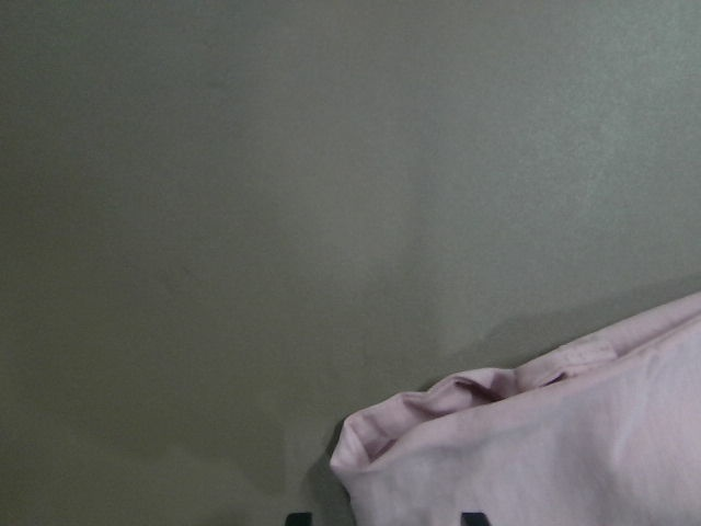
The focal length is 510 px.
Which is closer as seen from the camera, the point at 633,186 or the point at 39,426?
the point at 39,426

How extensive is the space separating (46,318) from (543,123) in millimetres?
214

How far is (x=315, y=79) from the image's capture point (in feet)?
0.68

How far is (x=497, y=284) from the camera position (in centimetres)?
20.9

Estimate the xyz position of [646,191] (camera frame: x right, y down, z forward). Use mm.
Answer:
(126, -32, 216)

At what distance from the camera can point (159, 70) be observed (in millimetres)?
201

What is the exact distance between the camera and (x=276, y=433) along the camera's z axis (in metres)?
0.20

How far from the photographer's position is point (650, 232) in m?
0.21

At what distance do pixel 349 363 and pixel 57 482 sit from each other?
0.12 m

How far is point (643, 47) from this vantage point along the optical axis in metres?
0.22

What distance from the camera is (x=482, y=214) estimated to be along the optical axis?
0.21m

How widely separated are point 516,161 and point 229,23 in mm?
130

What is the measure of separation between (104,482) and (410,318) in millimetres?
134

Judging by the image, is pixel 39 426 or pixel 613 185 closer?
pixel 39 426

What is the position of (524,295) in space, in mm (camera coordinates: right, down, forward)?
(71, 12, 210)

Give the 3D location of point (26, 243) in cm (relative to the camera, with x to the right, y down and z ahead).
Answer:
(-12.4, -0.8, 19.5)

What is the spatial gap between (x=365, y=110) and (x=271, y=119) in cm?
3.8

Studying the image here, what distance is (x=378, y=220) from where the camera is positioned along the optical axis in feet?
0.68

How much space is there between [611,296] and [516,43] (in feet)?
0.37

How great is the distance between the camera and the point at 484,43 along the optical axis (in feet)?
0.70
